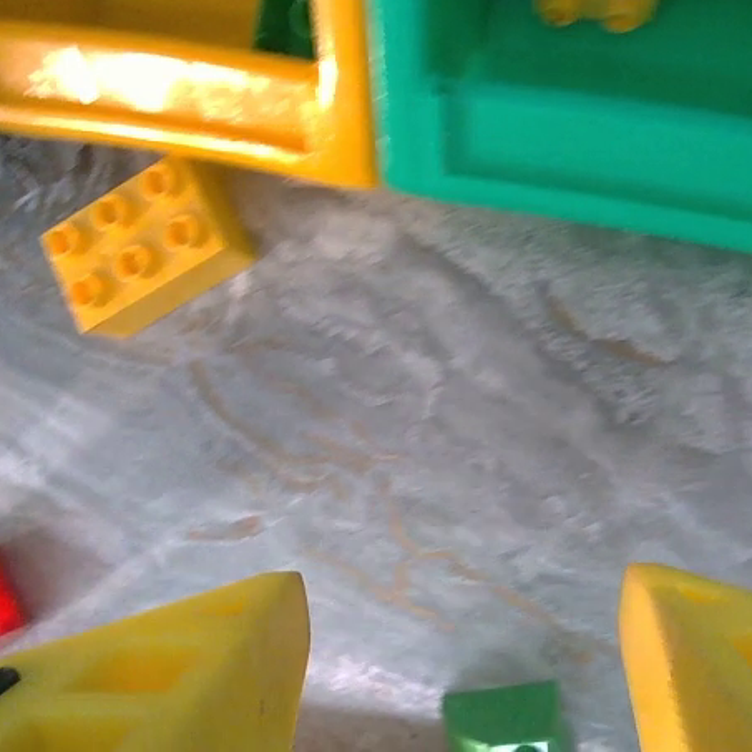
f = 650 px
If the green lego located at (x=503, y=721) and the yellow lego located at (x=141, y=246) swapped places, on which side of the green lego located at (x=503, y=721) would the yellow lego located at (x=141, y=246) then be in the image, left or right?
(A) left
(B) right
B
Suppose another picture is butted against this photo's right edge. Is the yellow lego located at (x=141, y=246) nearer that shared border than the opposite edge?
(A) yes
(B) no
B
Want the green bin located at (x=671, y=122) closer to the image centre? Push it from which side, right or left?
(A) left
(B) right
B
